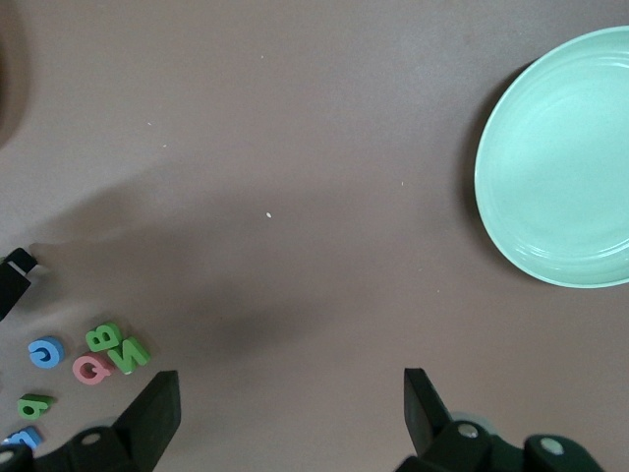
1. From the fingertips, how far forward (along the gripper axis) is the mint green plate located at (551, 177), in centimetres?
16.2cm
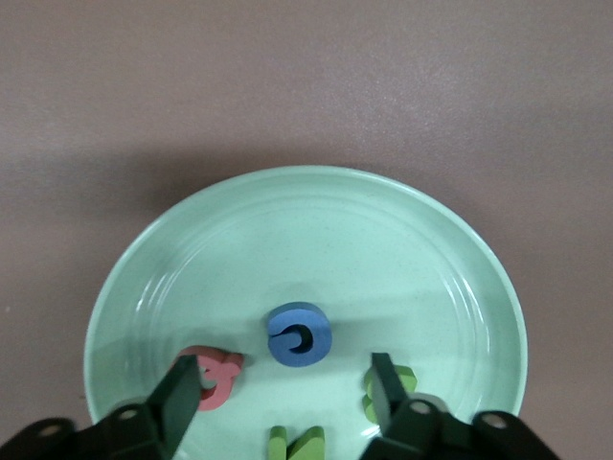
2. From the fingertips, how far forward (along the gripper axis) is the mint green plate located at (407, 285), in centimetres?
1.9cm
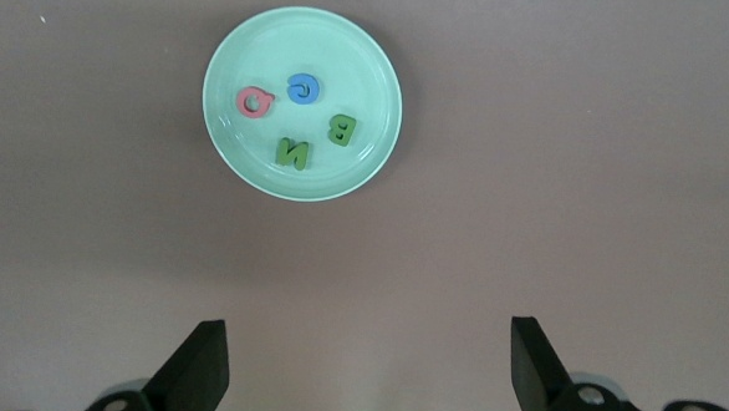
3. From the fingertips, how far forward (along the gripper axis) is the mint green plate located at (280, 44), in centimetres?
33.4cm
